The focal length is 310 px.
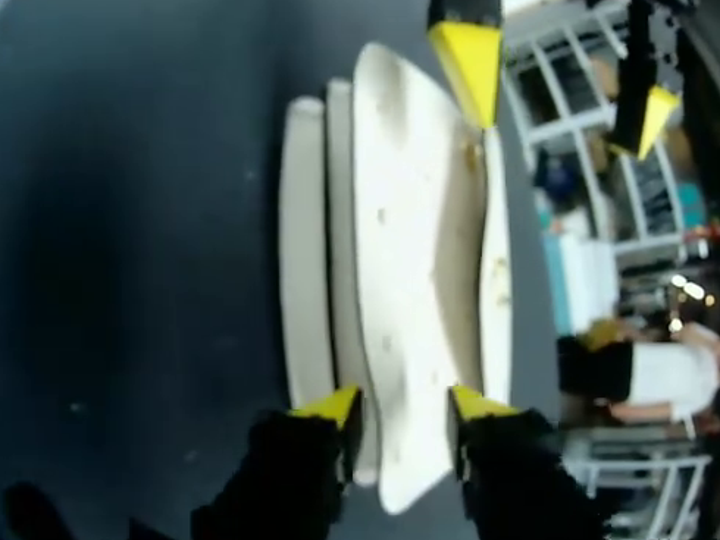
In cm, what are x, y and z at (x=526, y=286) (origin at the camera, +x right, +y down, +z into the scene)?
(21.4, 2.2, 36.3)

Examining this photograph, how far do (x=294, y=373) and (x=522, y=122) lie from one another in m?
3.295

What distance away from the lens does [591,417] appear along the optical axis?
2.442 meters

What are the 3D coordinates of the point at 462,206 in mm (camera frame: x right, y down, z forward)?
(53, -34, 155)

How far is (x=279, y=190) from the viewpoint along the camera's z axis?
0.156m

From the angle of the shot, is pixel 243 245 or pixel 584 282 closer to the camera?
pixel 243 245

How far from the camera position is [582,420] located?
8.202 feet

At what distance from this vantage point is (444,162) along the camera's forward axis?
147 millimetres

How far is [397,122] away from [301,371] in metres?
0.118

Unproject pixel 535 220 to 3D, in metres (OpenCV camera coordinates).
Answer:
(0.274, -0.079, 0.433)

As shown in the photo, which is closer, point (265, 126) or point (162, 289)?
point (162, 289)

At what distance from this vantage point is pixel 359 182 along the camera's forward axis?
0.110 metres

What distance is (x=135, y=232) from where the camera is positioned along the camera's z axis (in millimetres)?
106

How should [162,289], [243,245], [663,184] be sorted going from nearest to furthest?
[162,289], [243,245], [663,184]

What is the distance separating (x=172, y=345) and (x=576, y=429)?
372.6cm

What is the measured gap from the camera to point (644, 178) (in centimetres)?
164.4

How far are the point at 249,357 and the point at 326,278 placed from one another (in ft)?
0.169

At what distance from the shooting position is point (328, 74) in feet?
0.612

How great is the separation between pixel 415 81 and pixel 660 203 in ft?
8.955

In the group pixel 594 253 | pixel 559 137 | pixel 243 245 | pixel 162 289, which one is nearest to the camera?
pixel 162 289

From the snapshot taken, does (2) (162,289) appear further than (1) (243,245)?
No

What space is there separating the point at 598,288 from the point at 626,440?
2.143 meters

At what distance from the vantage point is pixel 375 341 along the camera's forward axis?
0.108 m
